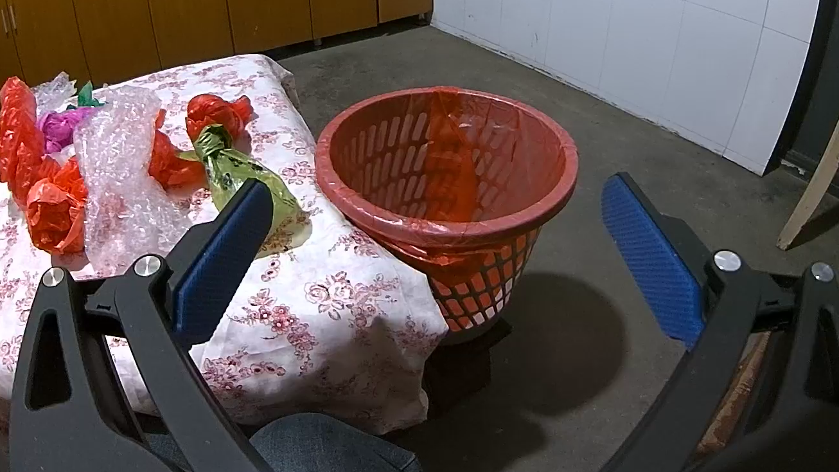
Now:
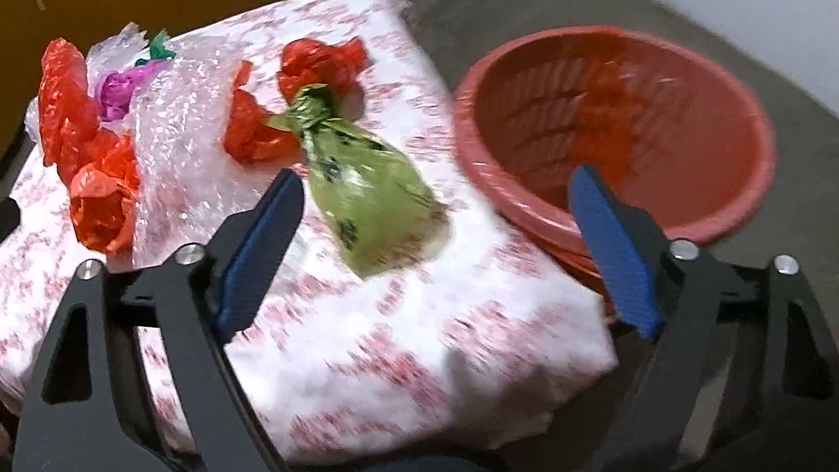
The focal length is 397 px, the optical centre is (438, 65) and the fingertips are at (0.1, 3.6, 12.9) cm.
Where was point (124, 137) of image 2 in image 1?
[68, 162]
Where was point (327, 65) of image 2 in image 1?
[222, 114]
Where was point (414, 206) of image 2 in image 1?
[285, 207]
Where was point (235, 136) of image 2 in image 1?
[155, 165]
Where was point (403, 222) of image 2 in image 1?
[277, 222]
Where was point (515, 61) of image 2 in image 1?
[368, 115]
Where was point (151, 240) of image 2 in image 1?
[97, 235]
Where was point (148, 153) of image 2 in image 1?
[93, 170]
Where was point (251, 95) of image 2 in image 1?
[166, 135]
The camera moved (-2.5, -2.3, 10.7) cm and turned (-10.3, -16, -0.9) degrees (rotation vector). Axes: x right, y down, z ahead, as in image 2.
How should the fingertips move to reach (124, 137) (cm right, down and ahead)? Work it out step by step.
In image 1: (68, 162)
Lens distortion: too large to triangulate
Depth by eye ~ 22.8 cm
Right of the camera ~ -23.9 cm
Down from the camera ~ 5.5 cm
From the fingertips = (right, down, depth) - fingertips = (-23.9, 5.5, 22.8) - (0.1, 3.6, 12.9) = (-24.0, 1.9, 9.9) cm
Between the fingers? no
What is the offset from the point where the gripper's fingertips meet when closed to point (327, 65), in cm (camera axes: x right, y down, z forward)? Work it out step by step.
In image 1: (222, 114)
Lens distortion: too large to triangulate
Depth by eye ~ 29.8 cm
Right of the camera ~ -8.5 cm
Down from the camera ~ 0.0 cm
From the fingertips = (right, down, depth) - fingertips = (-8.5, 0.0, 29.8) - (0.1, 3.6, 12.9) = (-8.6, -3.6, 16.9) cm
Between the fingers? no
